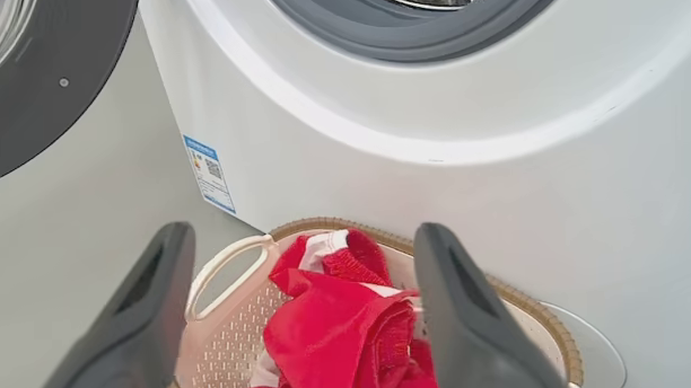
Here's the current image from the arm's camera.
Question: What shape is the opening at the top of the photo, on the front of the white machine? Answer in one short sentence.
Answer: The opening is round.

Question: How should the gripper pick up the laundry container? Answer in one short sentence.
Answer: Grip it by the looped handle on its left side and keep it level so nothing spills out.

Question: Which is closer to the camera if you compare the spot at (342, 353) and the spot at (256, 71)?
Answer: The spot at (342, 353)

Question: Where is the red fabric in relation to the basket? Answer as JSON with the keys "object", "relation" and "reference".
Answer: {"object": "red fabric", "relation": "in", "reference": "basket"}

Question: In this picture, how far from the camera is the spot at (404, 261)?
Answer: Approximately 0.538 m

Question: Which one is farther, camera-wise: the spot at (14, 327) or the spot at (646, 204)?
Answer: The spot at (14, 327)

